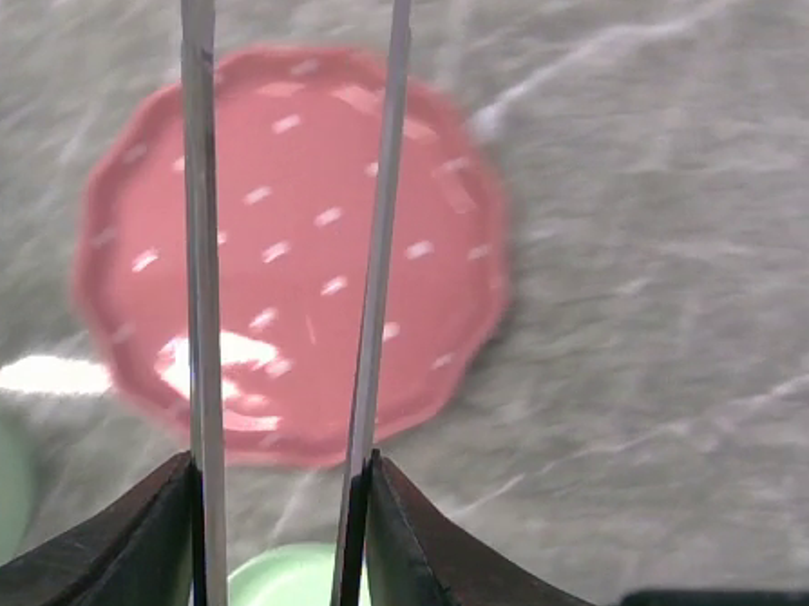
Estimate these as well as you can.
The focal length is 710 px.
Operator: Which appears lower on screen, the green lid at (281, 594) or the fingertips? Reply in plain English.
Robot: In the picture, the green lid at (281, 594) appears lower than the fingertips.
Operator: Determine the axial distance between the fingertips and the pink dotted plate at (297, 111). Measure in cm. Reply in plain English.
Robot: Looks like 23.5 centimeters.
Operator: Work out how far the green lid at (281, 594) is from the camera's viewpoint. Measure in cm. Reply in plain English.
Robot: The depth is 31.3 centimeters.
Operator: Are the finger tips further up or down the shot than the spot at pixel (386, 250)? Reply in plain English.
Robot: In the shot, the finger tips appear further down.
